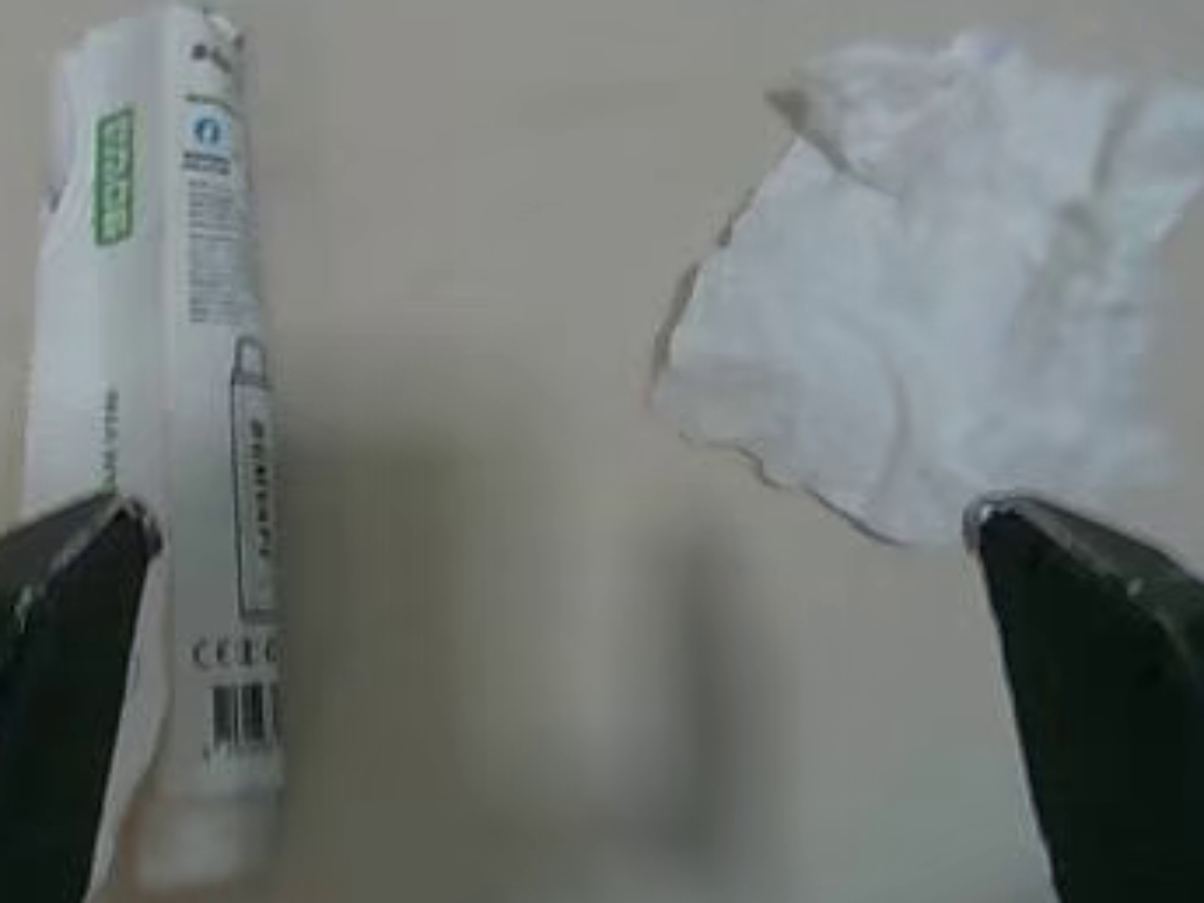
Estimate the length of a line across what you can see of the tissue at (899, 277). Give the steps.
Actual size ≈ 7.7 cm
Edges: (730, 234), (1147, 340)
Apparent size = sqrt((1147 - 730)^2 + (340 - 234)^2) = 430 px
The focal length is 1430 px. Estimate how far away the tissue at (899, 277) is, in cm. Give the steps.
Distance = focal length * actual size / apparent size = 1430 * 7.7 / 430 = 25.6 cm
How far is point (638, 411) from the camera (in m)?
0.267
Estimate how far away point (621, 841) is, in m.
0.242
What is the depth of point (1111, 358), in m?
0.255
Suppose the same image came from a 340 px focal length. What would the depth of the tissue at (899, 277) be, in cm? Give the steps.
Distance = focal length * actual size / apparent size = 340 * 7.7 / 430 = 6.1 cm
